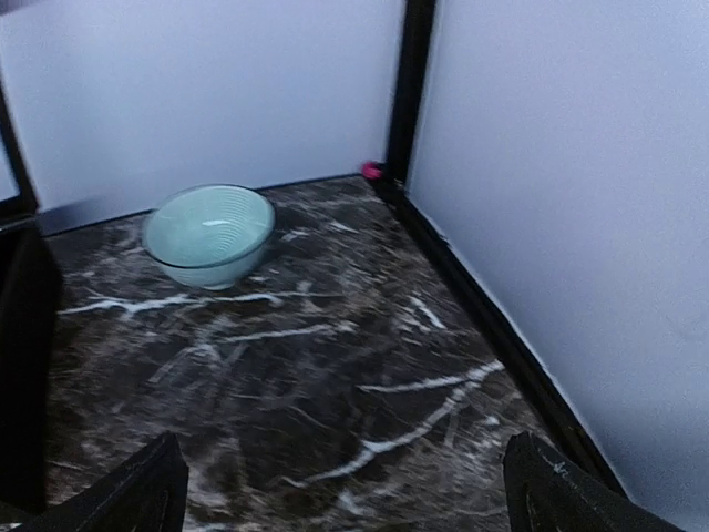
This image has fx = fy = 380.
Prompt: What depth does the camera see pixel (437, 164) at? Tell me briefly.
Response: 17.4 in, roughly.

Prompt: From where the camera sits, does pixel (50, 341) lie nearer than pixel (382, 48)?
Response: yep

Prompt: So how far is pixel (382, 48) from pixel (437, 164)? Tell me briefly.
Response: Roughly 6.2 in in a straight line.

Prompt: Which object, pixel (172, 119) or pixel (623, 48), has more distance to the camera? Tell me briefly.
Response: Farther: pixel (172, 119)

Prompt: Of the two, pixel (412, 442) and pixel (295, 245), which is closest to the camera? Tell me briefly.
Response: Pixel (412, 442).

